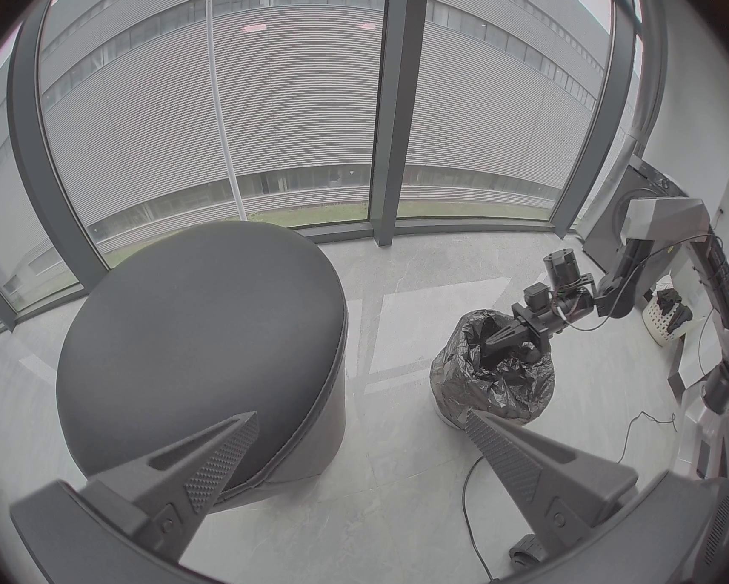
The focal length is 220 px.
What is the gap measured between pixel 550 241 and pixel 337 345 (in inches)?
69.01

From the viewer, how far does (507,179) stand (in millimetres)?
1047

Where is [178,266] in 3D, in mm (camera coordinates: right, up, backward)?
(-184, 28, -178)

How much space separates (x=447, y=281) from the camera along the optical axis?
866 millimetres

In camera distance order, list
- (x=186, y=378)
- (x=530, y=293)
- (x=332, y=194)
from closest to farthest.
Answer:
(x=186, y=378) → (x=530, y=293) → (x=332, y=194)

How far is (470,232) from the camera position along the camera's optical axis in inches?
46.07

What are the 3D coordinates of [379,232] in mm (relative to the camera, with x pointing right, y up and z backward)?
(67, 258, -947)

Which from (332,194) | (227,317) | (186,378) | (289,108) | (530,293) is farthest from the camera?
(332,194)

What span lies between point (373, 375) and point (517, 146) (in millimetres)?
1297

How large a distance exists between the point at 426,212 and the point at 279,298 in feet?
3.622

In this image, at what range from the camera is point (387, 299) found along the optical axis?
2.550 ft

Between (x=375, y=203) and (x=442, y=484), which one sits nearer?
(x=442, y=484)

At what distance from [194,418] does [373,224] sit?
3.279 ft

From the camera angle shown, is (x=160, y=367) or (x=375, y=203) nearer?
(x=160, y=367)

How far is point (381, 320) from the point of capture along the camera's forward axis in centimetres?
71.2

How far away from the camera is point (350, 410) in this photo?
51.4 cm

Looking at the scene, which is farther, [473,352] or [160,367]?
[473,352]

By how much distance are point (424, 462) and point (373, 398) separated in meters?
0.207

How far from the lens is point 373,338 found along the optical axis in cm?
66.5

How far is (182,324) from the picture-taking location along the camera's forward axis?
134 mm

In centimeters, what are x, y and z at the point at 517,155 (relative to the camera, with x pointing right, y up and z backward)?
(82.2, 74.0, -93.6)

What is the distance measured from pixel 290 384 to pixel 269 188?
89.7 centimetres

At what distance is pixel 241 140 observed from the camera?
63.2cm
